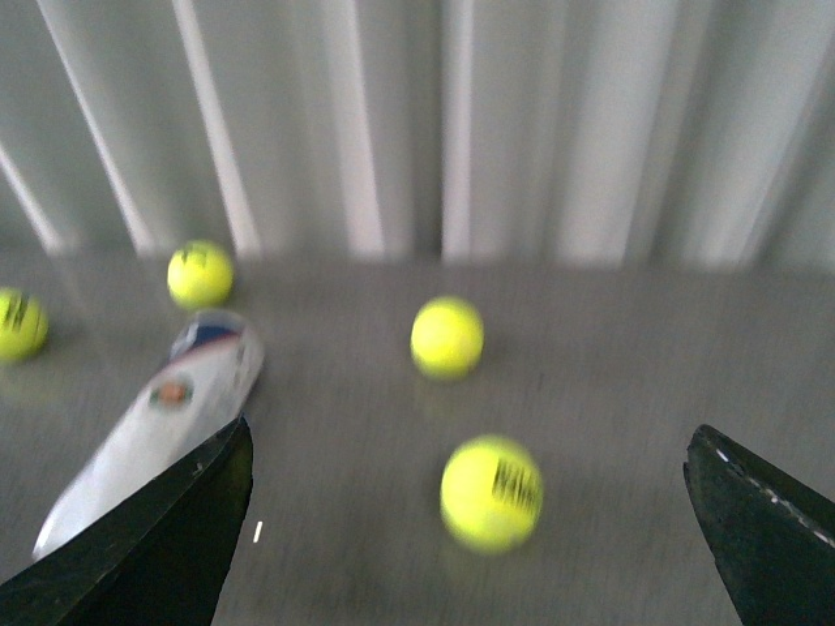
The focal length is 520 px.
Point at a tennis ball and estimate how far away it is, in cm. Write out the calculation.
Position in the image: (491, 483)
Edges: (441, 494), (542, 494)
Span in pixels = 542 - 441 = 101 px
Actual span ≈ 6.5 cm
Depth = focal length · actual span / span in pixels = 520 · 6.5 / 101 = 33.5 cm
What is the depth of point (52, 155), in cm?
66.3
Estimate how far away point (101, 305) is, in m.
0.617
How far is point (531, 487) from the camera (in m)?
0.334
